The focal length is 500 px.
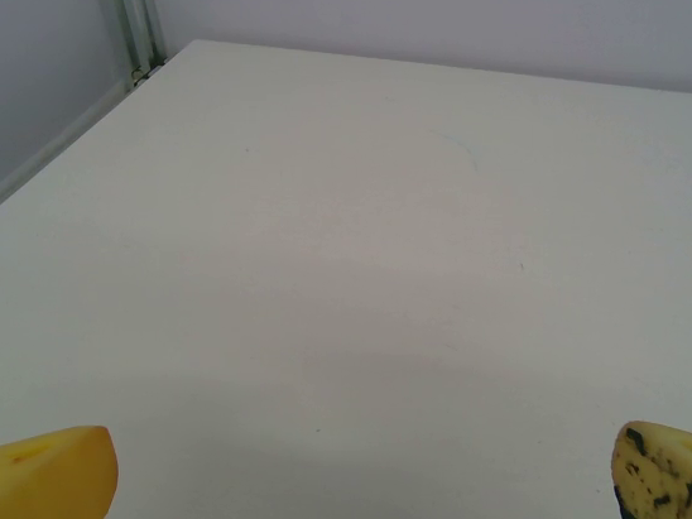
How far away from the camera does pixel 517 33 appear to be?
399 mm

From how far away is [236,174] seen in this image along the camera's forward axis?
11.94 inches

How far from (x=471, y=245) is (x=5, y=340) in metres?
0.22

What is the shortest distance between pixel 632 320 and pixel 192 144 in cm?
27.5

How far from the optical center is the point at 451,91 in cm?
39.0

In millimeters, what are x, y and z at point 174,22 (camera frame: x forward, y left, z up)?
(458, 157, 218)

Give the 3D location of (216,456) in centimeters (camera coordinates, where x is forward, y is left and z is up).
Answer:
(17.5, 4.6, -7.0)

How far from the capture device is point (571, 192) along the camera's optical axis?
11.50 inches

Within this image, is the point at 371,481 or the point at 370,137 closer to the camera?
the point at 371,481

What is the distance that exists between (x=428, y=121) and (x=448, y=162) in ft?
0.18

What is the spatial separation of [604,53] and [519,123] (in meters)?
0.12

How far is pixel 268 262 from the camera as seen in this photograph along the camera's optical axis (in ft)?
0.81

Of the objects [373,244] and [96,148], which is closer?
[373,244]

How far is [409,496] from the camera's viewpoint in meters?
0.17

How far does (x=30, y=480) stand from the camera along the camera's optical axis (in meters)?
0.07

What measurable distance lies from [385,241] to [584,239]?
107mm

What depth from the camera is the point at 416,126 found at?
0.35 meters

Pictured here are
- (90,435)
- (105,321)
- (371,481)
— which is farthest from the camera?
(105,321)

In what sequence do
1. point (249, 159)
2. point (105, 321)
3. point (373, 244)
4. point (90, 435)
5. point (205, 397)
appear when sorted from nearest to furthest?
point (90, 435) → point (205, 397) → point (105, 321) → point (373, 244) → point (249, 159)

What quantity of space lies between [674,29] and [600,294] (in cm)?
27.0

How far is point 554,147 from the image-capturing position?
330 mm

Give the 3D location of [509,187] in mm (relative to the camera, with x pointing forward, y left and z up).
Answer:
(295, -98, 43)

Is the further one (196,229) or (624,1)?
(624,1)
